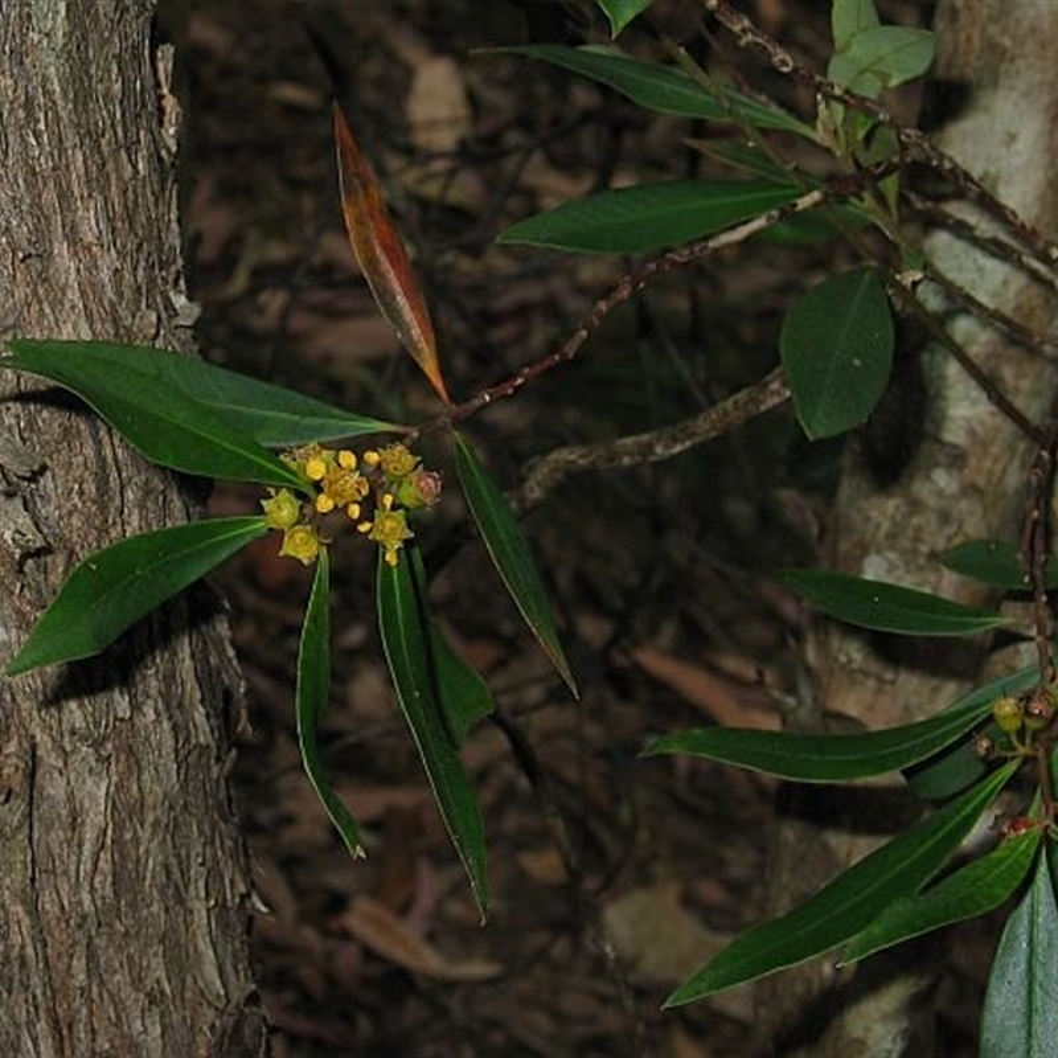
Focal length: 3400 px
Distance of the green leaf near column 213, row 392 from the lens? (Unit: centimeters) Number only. 79.6
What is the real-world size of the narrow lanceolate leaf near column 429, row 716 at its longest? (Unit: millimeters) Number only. 85
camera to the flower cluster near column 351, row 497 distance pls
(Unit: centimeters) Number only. 75.5
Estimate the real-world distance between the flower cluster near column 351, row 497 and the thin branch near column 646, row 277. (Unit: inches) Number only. 4.3
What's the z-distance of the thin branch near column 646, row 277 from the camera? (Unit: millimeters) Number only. 820
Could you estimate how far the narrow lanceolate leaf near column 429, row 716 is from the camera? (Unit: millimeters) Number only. 770
